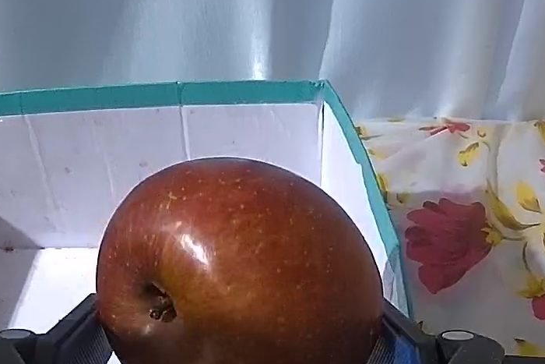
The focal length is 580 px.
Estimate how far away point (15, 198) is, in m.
0.33
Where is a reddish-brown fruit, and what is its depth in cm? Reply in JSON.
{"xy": [237, 283], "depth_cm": 10.3}
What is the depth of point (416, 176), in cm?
40.6
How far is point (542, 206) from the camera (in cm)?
36.5
